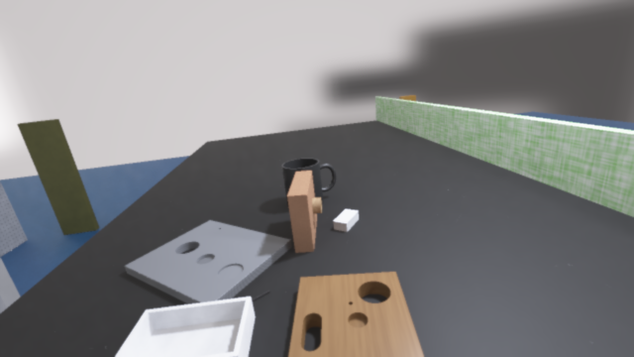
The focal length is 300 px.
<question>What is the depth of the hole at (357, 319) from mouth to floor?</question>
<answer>roughly 0.7 cm</answer>
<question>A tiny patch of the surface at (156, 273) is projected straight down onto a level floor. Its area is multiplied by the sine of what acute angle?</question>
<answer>roughly 90 deg</answer>
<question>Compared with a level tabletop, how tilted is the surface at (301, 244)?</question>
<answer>roughly 90 deg</answer>
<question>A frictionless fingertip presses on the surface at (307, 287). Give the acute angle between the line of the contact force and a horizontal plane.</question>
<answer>roughly 90 deg</answer>
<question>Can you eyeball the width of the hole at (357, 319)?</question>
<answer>roughly 2.2 cm</answer>
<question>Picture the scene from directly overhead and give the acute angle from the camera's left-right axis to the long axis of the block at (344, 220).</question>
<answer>roughly 60 deg</answer>
